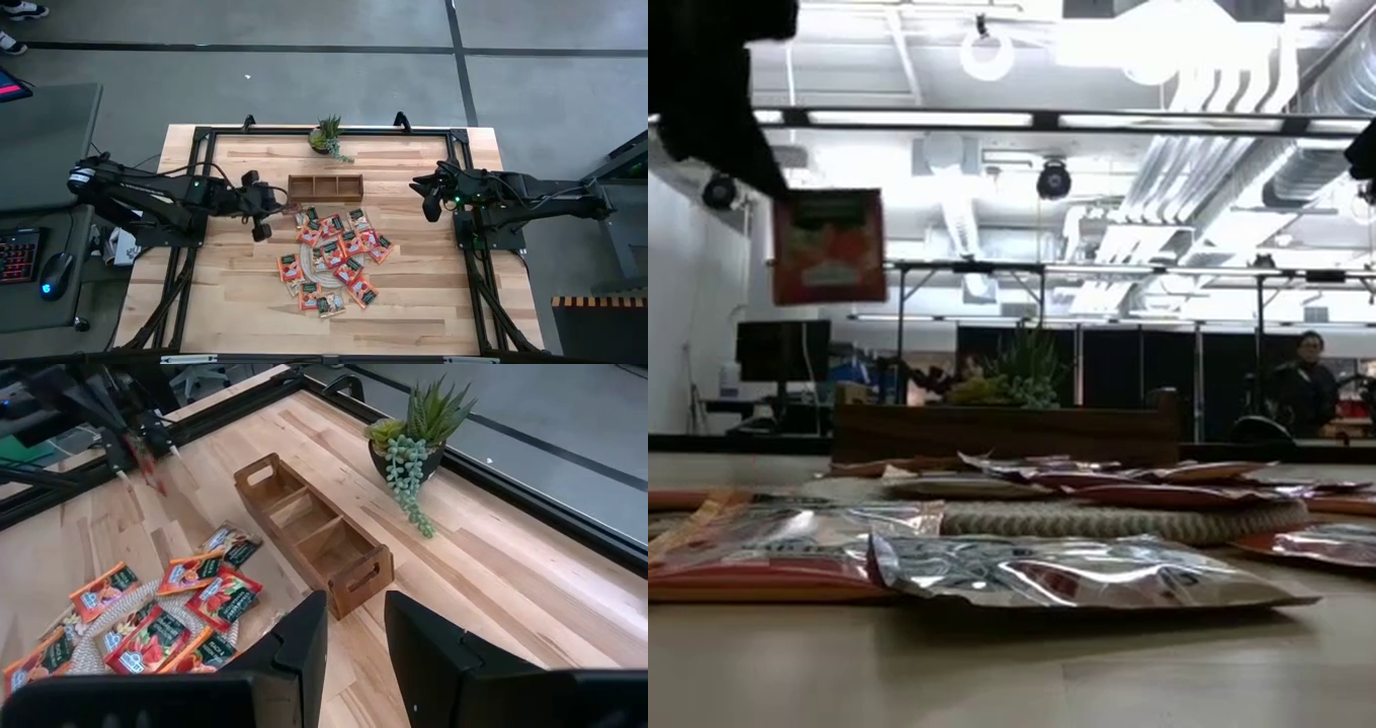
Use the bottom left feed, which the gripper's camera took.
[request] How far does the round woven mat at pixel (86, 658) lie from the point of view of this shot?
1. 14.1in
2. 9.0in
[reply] 1.
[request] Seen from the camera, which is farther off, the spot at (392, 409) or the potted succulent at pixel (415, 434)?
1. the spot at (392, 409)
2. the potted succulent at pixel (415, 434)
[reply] 1.
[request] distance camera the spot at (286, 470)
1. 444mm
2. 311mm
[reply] 1.
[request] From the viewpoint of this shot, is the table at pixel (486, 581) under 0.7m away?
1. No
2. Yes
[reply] 2.
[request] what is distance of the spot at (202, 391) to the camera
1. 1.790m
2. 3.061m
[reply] 2.
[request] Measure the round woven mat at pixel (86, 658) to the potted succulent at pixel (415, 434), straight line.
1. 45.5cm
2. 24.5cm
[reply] 1.
